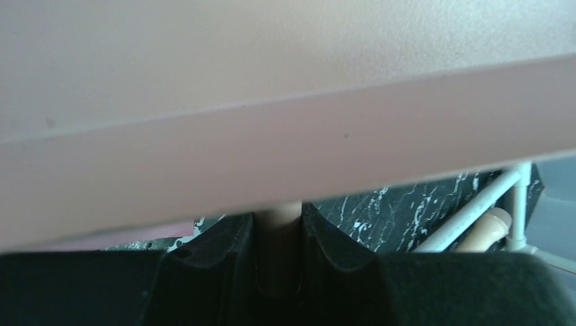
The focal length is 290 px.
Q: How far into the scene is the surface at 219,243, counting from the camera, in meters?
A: I'd say 0.085 meters.
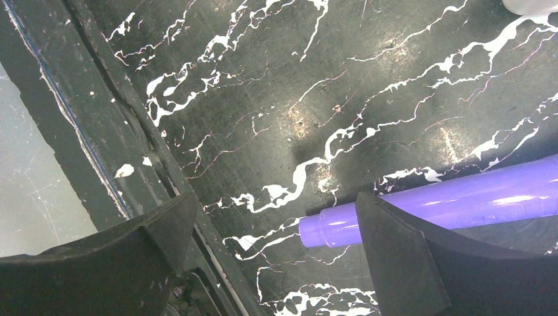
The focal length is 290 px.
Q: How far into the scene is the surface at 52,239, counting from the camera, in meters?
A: I'd say 0.370 meters.
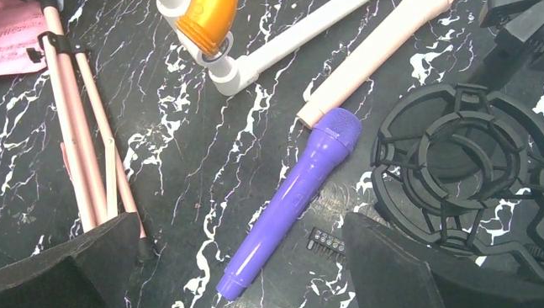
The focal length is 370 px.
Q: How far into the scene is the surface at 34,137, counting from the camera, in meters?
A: I'd say 0.486 meters.
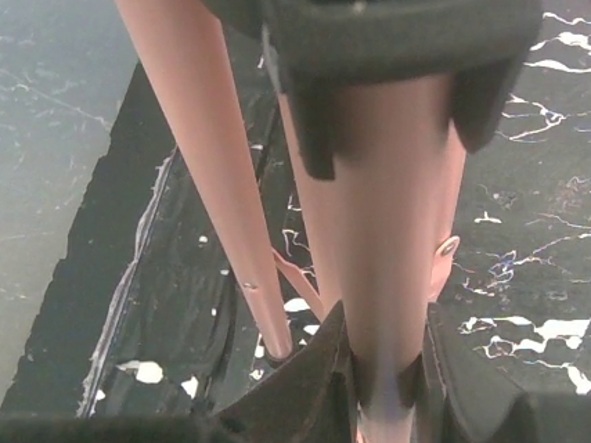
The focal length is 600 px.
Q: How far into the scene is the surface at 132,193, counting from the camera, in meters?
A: I'd say 0.442 meters.
